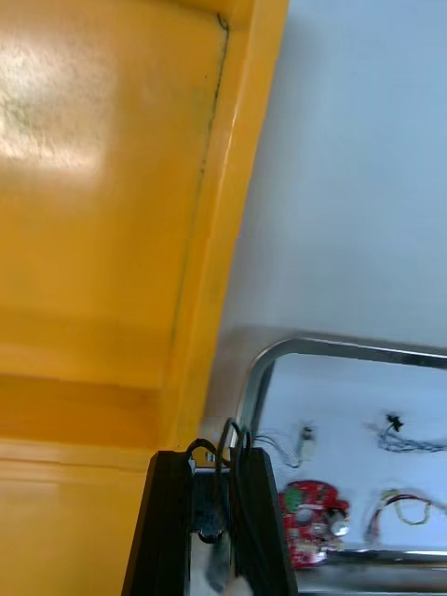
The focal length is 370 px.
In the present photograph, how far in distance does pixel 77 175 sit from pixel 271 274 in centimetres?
15.5

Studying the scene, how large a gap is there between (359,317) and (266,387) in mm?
96

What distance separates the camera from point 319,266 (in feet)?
0.932

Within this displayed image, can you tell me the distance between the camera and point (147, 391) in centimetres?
29.2

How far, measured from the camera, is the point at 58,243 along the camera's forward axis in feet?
0.838

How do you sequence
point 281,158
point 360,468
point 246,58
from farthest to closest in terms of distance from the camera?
point 360,468, point 281,158, point 246,58

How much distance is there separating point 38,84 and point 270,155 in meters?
0.158

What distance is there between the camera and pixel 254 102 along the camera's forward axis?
0.609 ft

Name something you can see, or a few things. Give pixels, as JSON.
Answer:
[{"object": "looped black cable", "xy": [227, 438]}]

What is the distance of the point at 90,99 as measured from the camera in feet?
0.770

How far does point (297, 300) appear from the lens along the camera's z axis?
289mm

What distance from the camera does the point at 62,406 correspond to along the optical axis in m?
0.259

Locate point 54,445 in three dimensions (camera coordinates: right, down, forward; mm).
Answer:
(-99, 97, 224)

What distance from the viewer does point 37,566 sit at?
1.067 feet

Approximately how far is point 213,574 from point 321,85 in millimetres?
401

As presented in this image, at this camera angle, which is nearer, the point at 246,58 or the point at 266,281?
the point at 246,58

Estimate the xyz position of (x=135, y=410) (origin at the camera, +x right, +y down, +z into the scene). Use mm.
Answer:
(-58, 89, 270)

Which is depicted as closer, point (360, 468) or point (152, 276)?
point (152, 276)
